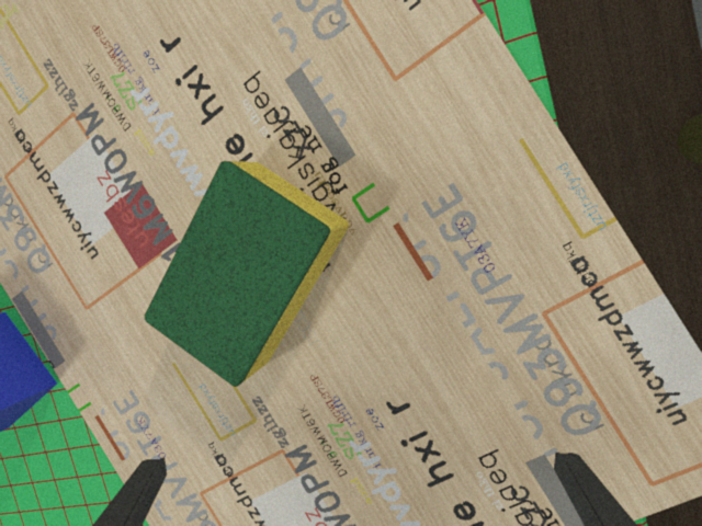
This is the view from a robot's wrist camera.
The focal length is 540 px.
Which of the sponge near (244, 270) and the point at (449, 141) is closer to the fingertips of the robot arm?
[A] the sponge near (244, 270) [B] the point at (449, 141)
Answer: [A]
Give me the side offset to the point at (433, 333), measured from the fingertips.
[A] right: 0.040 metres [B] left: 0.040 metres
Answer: [A]
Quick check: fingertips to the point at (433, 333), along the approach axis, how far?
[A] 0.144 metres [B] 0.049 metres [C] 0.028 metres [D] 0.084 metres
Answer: [A]
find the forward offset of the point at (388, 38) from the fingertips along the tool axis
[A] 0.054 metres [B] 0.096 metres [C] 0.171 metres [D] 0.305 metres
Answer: [C]
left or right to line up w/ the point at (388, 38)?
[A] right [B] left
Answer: [A]
